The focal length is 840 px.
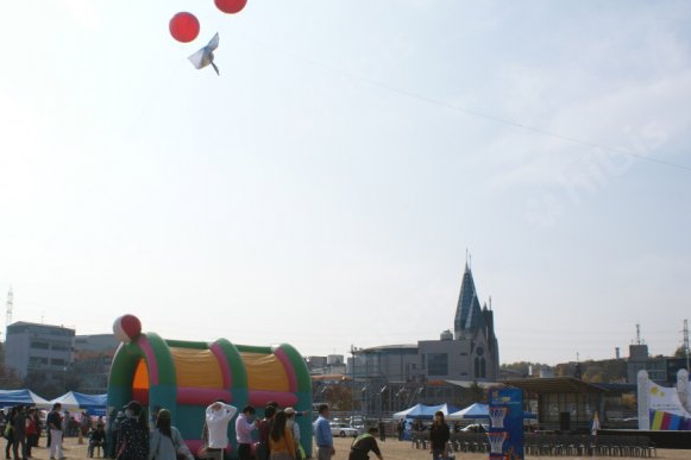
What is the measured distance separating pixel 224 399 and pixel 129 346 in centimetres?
387

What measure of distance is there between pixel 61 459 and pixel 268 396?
6.40 metres

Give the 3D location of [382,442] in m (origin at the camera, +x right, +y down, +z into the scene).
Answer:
(1.92, 11.14, 43.73)

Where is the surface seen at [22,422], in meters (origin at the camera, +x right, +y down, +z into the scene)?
(-9.60, 5.72, 24.26)

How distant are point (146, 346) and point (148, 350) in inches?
7.4

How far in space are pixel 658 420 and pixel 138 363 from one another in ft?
92.8

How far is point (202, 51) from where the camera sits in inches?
573

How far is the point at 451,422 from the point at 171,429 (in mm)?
51312

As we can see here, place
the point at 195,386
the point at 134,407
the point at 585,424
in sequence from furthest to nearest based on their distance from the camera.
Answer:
1. the point at 585,424
2. the point at 195,386
3. the point at 134,407

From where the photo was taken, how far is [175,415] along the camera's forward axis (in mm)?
22350

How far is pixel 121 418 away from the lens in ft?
38.5

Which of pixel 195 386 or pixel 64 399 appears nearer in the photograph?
pixel 195 386

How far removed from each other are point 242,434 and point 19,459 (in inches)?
468

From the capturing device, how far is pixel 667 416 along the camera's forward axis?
141 ft

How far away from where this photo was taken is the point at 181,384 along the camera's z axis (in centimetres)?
2274

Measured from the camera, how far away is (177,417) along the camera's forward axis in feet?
73.5

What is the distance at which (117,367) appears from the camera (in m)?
25.9

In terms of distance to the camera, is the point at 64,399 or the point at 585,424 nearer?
the point at 64,399

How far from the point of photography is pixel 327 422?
15823 millimetres

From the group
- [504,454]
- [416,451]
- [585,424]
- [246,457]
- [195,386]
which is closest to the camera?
[246,457]

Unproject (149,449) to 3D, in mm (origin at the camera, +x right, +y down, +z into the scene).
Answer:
(-2759, 3096, 11580)

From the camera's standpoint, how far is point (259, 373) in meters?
24.9

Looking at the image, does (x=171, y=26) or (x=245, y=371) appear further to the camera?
(x=245, y=371)
